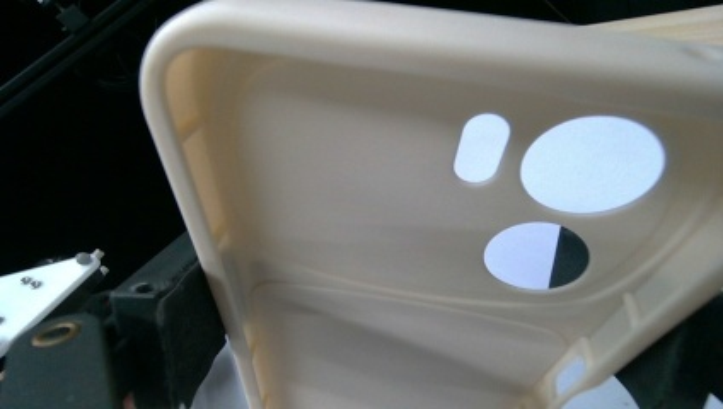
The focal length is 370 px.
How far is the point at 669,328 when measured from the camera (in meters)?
0.07

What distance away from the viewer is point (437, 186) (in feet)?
0.21

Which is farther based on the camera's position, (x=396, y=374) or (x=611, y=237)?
(x=396, y=374)

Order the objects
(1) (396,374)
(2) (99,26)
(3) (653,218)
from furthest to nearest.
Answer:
(2) (99,26), (1) (396,374), (3) (653,218)

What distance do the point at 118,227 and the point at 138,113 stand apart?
30.5cm

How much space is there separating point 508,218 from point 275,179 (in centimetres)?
4.2

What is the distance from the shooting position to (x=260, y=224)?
7.5 cm

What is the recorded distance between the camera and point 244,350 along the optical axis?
9.0 cm

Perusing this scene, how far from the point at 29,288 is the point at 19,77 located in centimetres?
85.2

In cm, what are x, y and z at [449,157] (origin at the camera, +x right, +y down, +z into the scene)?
(1.4, -0.8, 6.0)

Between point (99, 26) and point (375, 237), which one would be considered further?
point (99, 26)

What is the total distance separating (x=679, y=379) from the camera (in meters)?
0.07

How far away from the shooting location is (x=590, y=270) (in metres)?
0.07

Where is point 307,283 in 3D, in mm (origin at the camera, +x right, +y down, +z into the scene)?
(-12, 18, 82)

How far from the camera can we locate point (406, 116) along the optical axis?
0.06m

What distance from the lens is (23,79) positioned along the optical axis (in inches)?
30.91

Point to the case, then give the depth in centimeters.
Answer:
(410, 256), 7.3 centimeters

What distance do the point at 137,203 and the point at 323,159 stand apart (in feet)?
3.53
